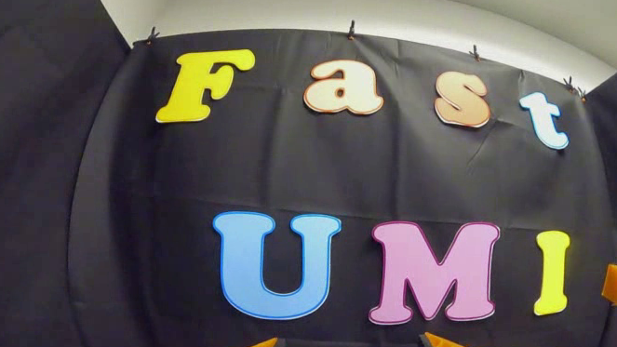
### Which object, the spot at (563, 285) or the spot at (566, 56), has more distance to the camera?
The spot at (566, 56)

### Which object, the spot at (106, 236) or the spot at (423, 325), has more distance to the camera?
The spot at (106, 236)

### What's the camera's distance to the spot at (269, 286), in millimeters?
Roughly 696 millimetres

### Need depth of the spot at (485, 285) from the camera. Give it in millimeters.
Roughly 647 millimetres

